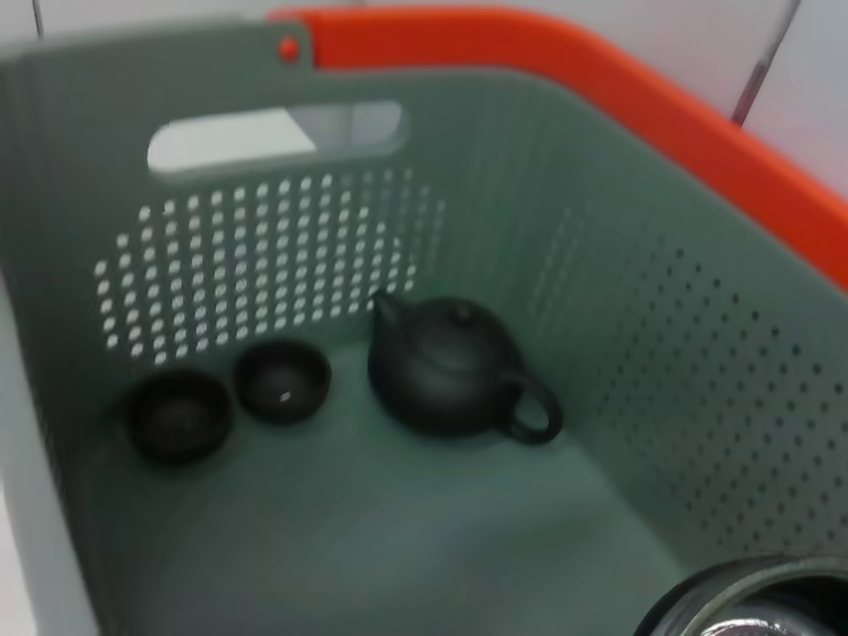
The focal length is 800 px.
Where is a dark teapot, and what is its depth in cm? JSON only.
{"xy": [445, 367], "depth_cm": 38.6}
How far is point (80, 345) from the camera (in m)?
0.334
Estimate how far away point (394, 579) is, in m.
0.348
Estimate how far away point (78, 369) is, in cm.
34.1
